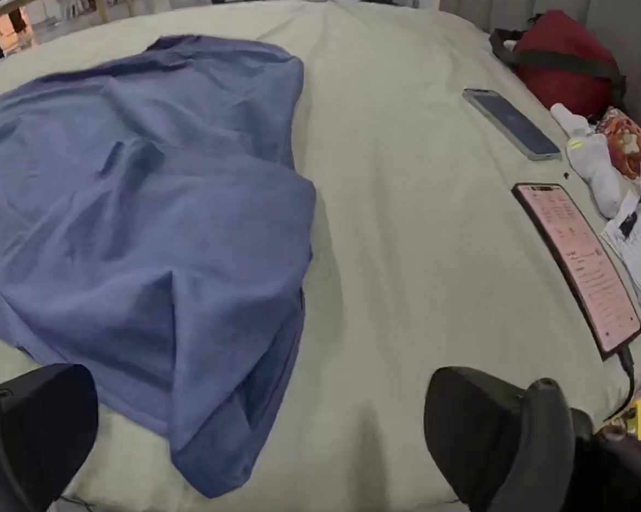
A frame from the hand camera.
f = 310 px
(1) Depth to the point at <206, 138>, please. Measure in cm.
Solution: 22.9 centimeters
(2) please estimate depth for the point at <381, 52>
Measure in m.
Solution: 0.425 meters
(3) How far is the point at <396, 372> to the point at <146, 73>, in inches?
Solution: 17.1 inches
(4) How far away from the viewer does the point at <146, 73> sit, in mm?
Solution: 316 millimeters
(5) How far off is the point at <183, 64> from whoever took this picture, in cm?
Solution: 32.0 centimeters
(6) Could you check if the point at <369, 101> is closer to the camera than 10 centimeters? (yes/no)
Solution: no
